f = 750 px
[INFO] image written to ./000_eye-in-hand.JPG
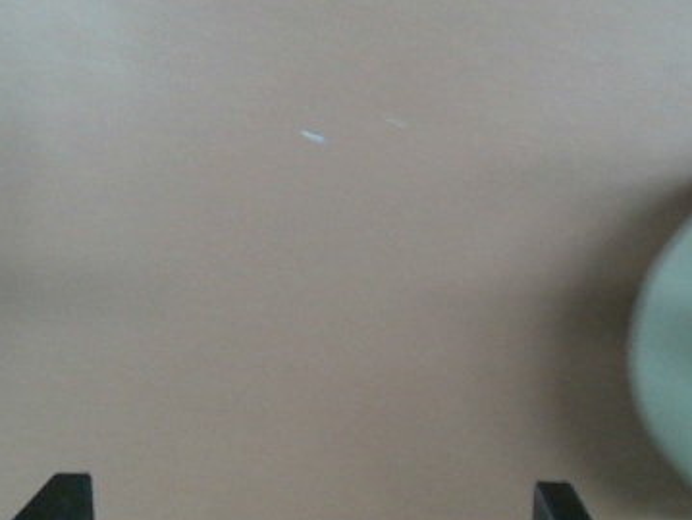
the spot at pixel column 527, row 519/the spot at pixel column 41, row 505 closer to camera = spot at pixel column 41, row 505
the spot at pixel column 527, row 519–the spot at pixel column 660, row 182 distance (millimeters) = 263
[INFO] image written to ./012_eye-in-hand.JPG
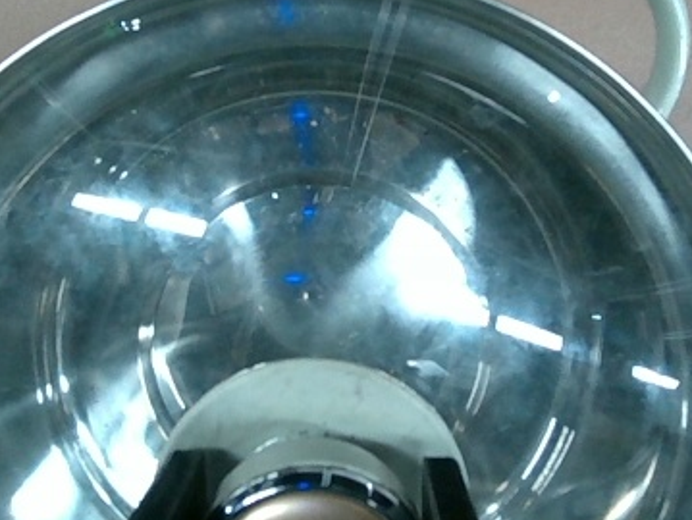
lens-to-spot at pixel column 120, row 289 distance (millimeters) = 266
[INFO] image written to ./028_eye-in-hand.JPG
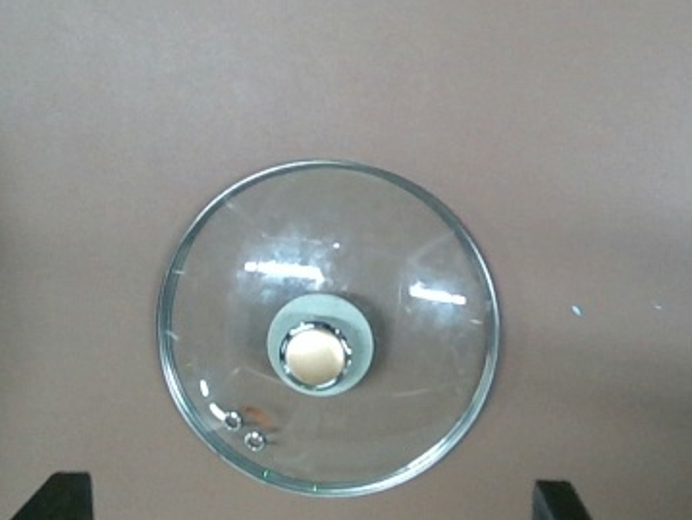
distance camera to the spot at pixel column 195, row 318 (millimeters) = 536
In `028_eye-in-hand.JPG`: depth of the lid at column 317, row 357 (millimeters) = 475
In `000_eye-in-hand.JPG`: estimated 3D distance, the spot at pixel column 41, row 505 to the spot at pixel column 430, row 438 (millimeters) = 431
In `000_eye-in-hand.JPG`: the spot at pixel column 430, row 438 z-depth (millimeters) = 543
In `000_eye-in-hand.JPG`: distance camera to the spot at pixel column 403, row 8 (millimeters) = 479
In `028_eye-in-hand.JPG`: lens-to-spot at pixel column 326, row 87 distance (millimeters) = 507
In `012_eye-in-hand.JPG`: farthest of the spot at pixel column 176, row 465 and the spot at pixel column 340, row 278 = spot at pixel column 340, row 278
